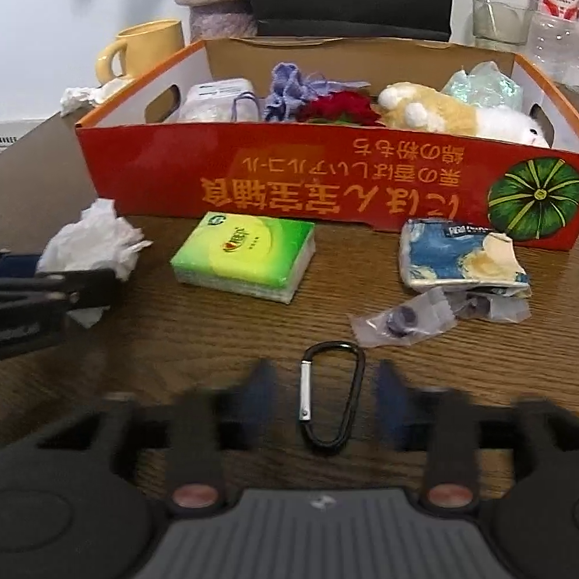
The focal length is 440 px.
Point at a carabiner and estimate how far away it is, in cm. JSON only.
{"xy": [322, 446], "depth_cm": 16.2}
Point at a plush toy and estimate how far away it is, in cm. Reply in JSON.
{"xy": [409, 107], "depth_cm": 27.9}
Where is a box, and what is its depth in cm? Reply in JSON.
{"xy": [374, 175], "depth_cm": 23.7}
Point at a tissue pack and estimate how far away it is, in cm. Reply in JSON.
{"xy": [260, 257], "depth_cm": 21.9}
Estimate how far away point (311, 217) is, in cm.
26.5
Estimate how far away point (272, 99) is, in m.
0.315
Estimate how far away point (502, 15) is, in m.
0.506
